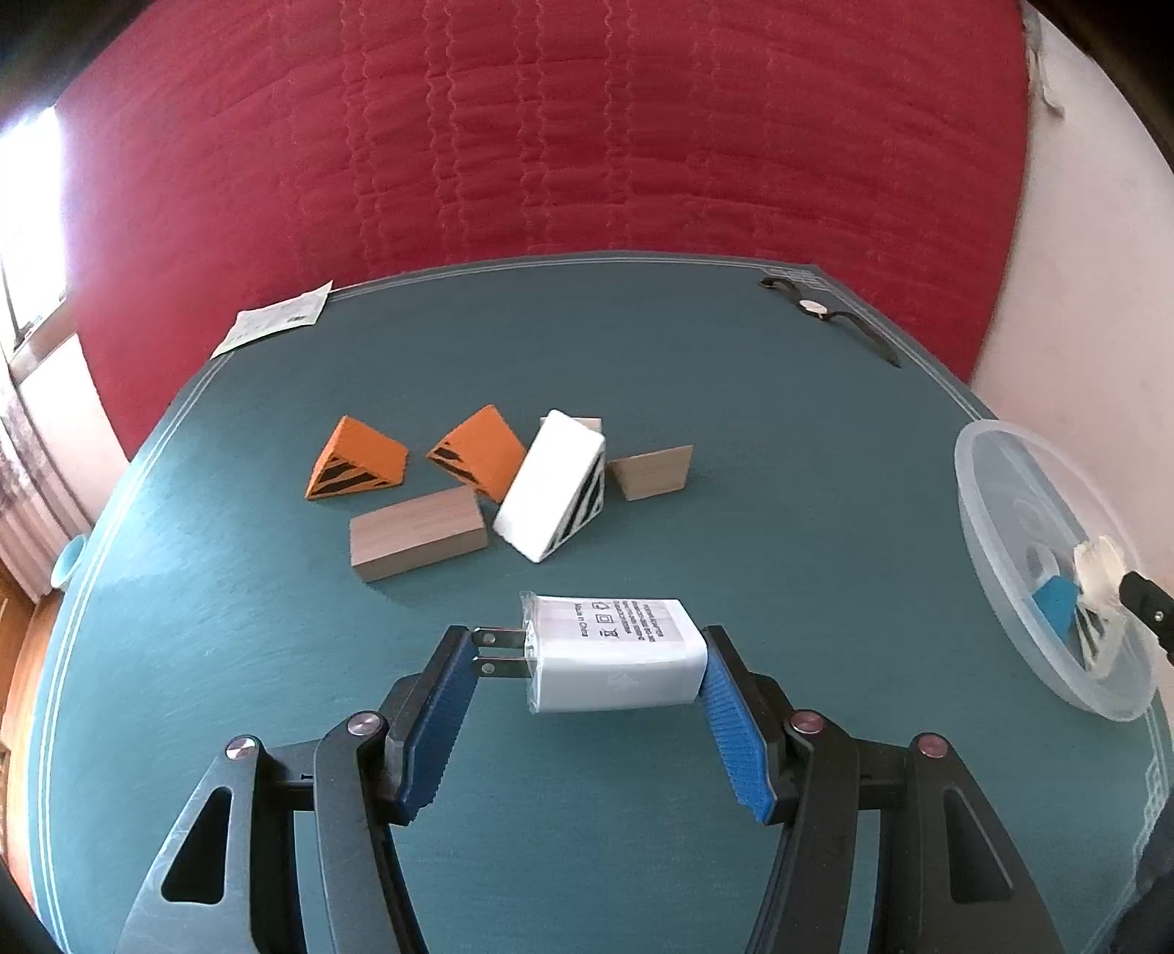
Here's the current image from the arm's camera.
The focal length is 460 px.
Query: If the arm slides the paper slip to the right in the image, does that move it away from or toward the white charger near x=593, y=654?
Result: toward
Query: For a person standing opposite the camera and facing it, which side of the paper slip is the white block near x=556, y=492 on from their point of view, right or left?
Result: left
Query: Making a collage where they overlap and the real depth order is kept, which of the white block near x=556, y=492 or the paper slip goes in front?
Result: the white block
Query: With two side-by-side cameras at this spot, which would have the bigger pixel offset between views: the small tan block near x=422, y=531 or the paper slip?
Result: the small tan block
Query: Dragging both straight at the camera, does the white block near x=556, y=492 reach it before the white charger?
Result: no
